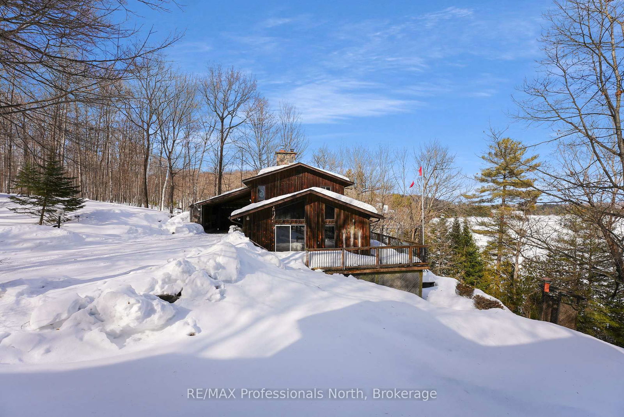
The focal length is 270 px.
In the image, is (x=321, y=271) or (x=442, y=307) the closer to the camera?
(x=442, y=307)

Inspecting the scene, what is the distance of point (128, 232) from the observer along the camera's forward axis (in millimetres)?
16641

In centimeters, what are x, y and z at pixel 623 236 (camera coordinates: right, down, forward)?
(749, 66, 646)

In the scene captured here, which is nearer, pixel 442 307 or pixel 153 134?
pixel 442 307

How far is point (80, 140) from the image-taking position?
5305 mm

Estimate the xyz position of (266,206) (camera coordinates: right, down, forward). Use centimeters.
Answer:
(-245, -12, 1459)

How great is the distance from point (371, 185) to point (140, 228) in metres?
23.9

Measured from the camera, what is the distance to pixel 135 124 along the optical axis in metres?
23.4

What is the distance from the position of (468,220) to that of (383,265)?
18523 millimetres

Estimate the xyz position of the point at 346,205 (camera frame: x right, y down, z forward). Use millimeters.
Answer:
(1944, -143, 15117)

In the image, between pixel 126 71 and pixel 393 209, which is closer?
pixel 126 71

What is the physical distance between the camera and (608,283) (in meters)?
13.6

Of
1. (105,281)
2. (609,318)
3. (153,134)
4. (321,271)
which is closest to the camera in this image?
(105,281)

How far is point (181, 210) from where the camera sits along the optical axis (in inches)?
1500

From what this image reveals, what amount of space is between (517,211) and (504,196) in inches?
67.5

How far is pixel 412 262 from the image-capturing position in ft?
43.0

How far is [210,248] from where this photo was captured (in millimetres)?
9008

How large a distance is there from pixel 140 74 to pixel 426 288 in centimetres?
1696

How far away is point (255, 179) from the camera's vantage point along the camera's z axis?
701 inches

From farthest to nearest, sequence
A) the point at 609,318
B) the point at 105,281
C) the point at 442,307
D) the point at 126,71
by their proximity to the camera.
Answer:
the point at 609,318, the point at 442,307, the point at 105,281, the point at 126,71

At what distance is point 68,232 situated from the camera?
43.7 feet

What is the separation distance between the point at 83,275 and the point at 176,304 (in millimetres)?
3805

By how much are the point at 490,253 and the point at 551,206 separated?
62.7 feet
